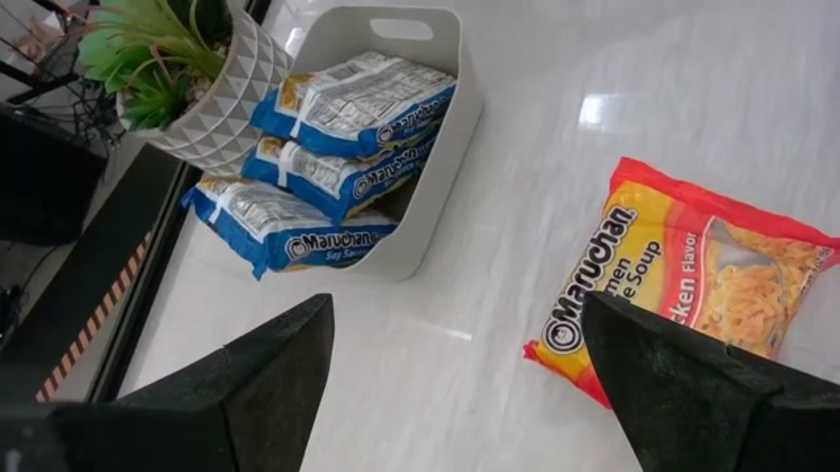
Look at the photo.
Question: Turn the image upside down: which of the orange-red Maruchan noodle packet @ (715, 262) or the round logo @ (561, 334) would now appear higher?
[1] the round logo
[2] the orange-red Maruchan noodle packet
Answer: [1]

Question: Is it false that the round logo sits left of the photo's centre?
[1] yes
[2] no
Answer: [1]

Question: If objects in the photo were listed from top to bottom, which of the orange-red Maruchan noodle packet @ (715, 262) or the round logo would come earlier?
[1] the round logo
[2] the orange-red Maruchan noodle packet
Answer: [2]

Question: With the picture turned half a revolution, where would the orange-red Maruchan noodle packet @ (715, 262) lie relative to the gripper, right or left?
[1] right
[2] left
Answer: [2]

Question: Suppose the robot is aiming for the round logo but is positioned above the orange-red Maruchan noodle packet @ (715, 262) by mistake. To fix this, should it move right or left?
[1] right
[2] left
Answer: [2]

